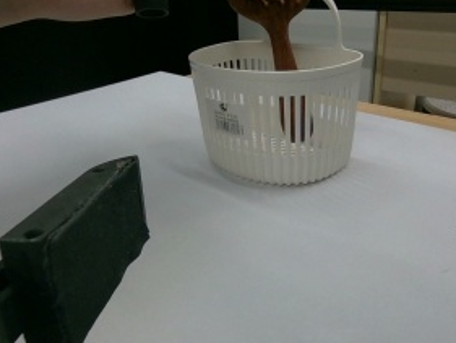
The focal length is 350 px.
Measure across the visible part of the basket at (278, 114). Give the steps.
Actual size: about 15.6 cm
Opposite edges: (206, 144), (361, 59)
Size in pixels = sqrt((361 - 206)^2 + (144 - 59)^2) = 177 px
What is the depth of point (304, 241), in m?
0.24
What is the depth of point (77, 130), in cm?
44.0
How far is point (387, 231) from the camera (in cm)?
24.6
